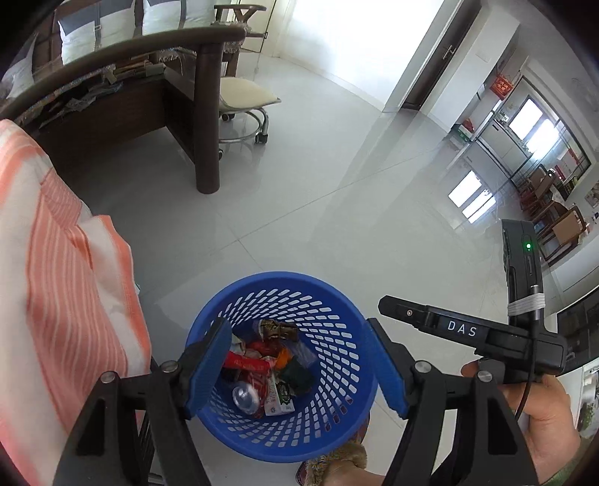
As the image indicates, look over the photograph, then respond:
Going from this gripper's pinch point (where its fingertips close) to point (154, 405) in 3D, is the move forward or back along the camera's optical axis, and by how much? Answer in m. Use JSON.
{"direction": "back", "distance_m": 0.083}

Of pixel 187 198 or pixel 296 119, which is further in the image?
pixel 296 119

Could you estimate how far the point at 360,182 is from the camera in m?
0.884

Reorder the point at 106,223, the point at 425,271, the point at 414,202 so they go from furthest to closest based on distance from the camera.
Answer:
the point at 414,202 → the point at 425,271 → the point at 106,223

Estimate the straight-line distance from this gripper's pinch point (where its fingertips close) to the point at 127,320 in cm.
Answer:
12.6

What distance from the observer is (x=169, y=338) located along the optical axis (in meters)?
0.431

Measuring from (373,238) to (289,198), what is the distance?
1.016 ft

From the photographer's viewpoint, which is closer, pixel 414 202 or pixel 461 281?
pixel 461 281

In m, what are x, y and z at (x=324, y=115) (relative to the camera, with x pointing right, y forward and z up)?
(0.170, 1.145, 0.832)

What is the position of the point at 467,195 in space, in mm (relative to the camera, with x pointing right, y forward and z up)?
(1249, 1274, 451)

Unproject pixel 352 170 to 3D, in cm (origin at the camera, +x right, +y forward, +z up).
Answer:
(24.6, 91.3, 37.6)

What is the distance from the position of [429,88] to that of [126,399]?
325.3cm

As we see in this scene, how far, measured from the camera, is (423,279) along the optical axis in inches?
28.63

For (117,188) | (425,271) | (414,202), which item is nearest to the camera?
(117,188)

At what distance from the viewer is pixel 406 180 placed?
103.0 centimetres

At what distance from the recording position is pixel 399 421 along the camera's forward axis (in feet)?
1.518

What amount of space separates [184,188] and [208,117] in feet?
0.845

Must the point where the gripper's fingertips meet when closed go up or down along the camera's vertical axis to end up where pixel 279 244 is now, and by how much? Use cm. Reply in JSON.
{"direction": "up", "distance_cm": 7.1}

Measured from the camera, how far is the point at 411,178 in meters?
1.059

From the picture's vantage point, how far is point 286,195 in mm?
726

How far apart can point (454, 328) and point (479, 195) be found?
1998 millimetres

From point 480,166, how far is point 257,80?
107.33 inches

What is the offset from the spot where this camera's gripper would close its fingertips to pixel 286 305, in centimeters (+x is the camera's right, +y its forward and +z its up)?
(-1.4, 25.0, -4.5)

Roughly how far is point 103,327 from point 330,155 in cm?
99.5

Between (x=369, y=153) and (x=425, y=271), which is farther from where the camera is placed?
(x=369, y=153)

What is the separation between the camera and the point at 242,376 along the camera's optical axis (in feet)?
1.192

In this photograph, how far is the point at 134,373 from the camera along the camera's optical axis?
11.6cm
